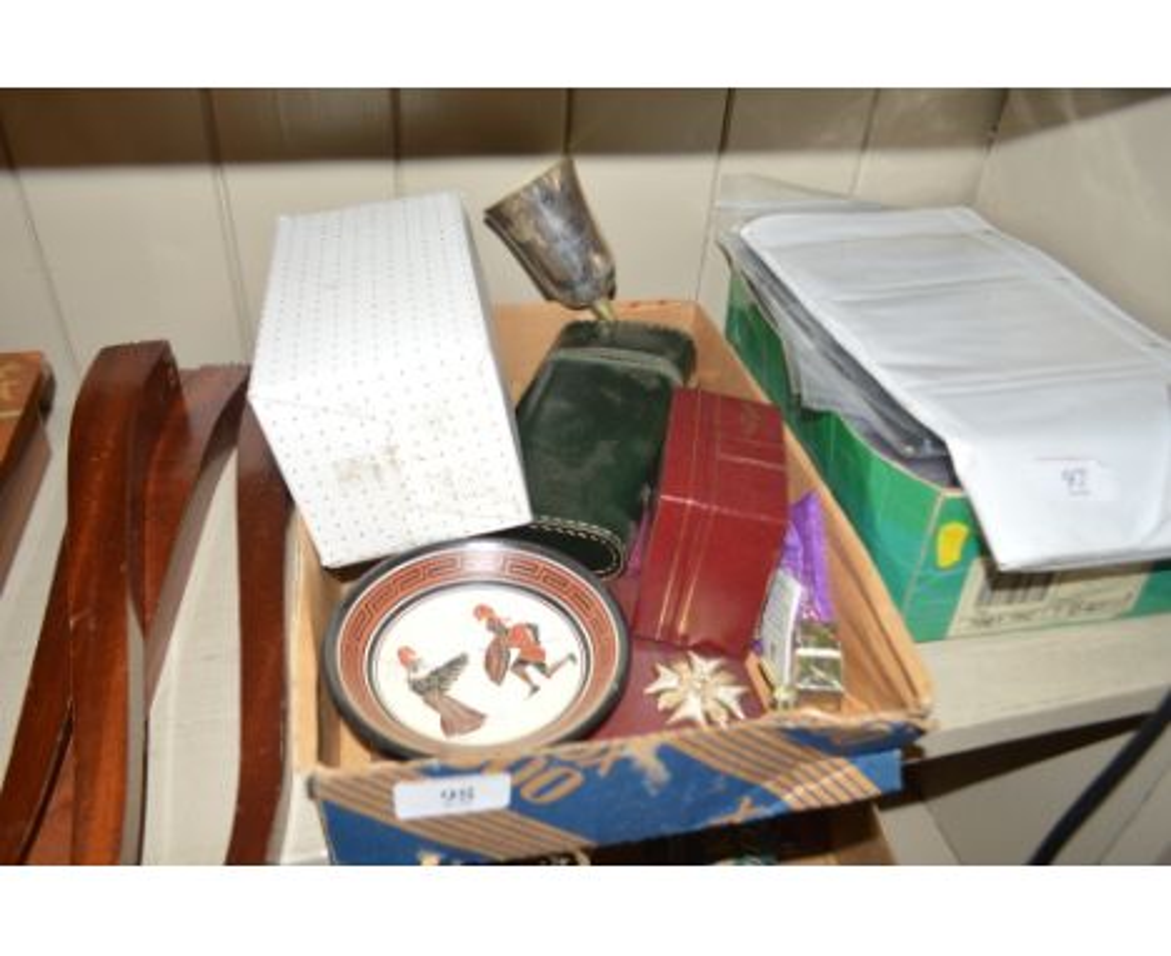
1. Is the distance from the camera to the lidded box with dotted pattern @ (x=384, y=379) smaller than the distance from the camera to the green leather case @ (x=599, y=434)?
Yes
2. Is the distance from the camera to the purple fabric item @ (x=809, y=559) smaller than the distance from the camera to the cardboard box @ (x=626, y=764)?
No
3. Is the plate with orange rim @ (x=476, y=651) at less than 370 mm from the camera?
No
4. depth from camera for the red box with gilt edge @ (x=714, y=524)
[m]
Close to 0.715 m.
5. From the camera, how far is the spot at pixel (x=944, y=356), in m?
Looks like 0.758 m.
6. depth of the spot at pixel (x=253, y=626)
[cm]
72.4 cm, roughly.
